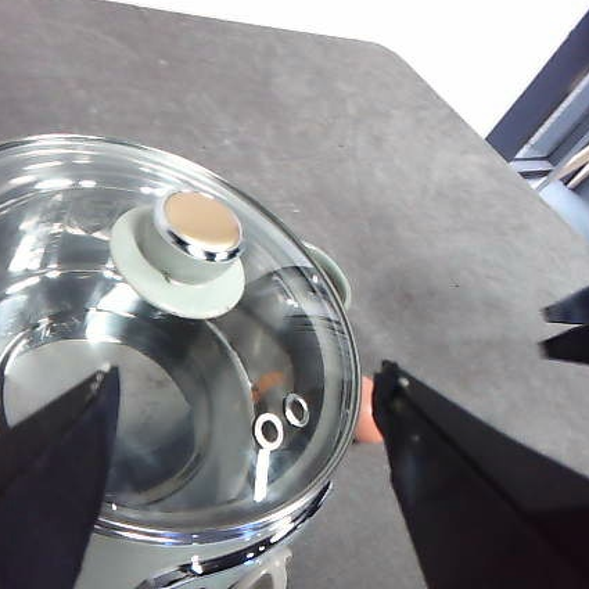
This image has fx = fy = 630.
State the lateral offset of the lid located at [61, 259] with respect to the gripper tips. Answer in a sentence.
The lateral move that lines the hand up with the lid located at [61, 259] is 11.7 cm to the left.
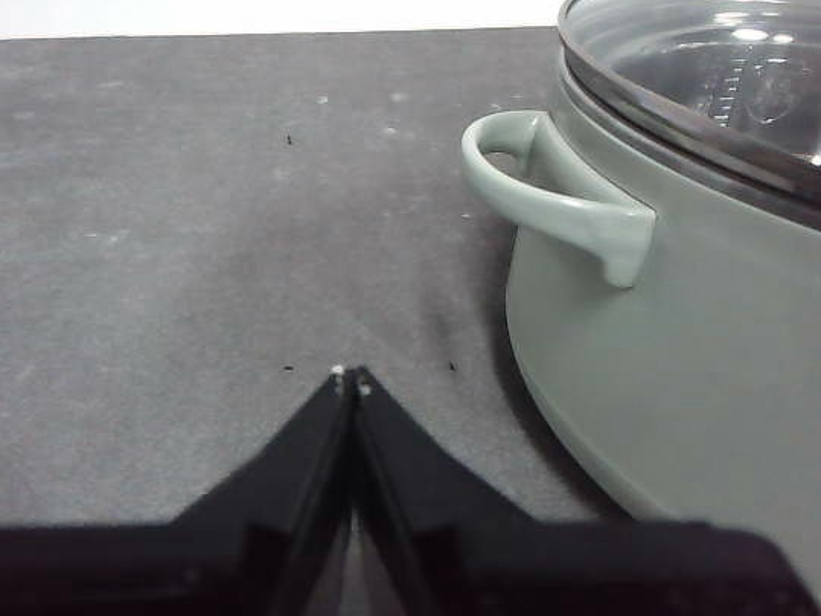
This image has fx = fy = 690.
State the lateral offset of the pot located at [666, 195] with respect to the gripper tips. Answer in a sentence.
The lateral move that lines the hand up with the pot located at [666, 195] is 8.0 cm to the right.
